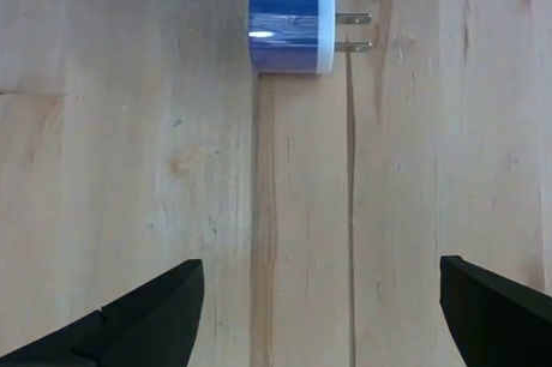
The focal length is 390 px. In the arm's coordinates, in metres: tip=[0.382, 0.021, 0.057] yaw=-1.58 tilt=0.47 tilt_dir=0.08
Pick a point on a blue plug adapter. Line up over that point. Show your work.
Blue plug adapter: at (289, 34)
Spot straight below the gripper: (324, 270)
Error right in the picture ≈ -0.014 m
Error up in the picture ≈ 0.093 m
Picture right, in the arm's axes = (cos(yaw), sin(yaw)) = (cos(-1.58), sin(-1.58)) = (-0.009, -1.000)
Picture up, in the arm's axes = (-sin(yaw), cos(yaw)) = (1.000, -0.009)
Move = error right × picture right + error up × picture up = -0.014 × (-0.009, -1.000) + 0.093 × (1.000, -0.009) = (0.093, 0.013) m
New position = tip + move = (0.382, 0.021) + (0.093, 0.013) = (0.475, 0.034) m
Distance to move = √(0.093² + 0.013²) = 0.094 m
Lined up to begin with (within 0.02 m)? 0.094 ≥ 0.02, so no
